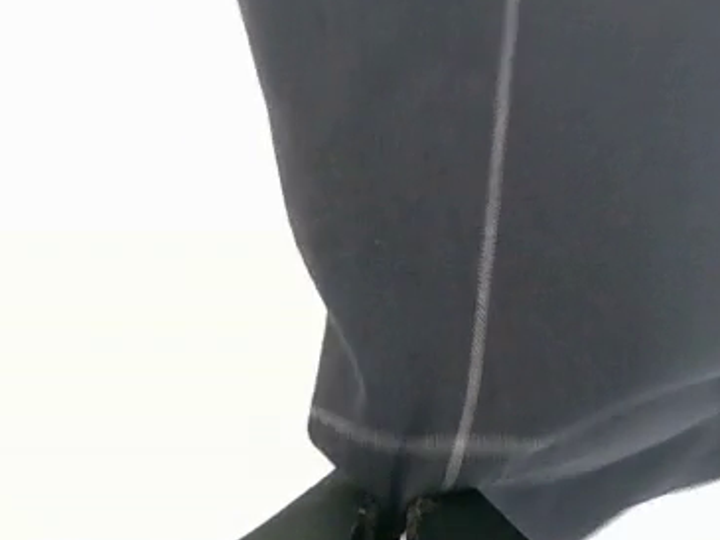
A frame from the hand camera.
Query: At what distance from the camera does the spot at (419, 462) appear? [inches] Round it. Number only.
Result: 4
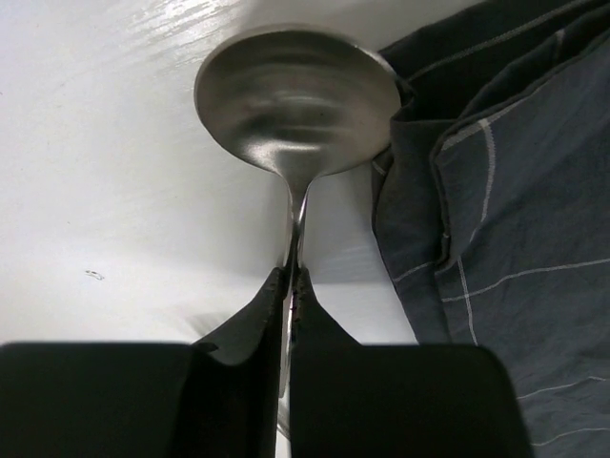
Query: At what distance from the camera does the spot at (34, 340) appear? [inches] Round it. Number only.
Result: 8
